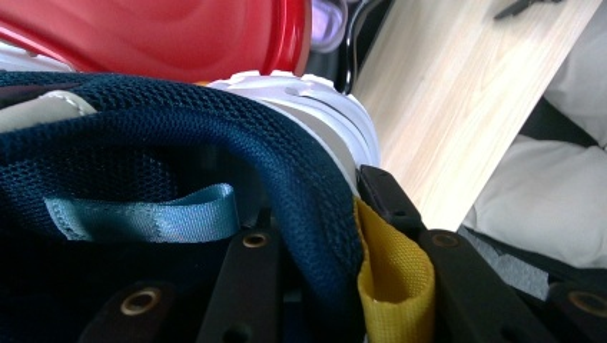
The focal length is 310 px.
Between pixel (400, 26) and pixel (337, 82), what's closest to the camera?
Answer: pixel (337, 82)
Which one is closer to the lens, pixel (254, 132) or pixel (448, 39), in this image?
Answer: pixel (254, 132)
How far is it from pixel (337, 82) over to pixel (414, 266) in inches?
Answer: 13.4
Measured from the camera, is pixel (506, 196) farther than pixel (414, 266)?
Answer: Yes.
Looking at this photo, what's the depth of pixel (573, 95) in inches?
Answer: 20.1
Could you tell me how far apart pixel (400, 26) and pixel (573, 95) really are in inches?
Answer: 12.8
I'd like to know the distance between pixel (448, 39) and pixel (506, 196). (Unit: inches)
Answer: 11.5
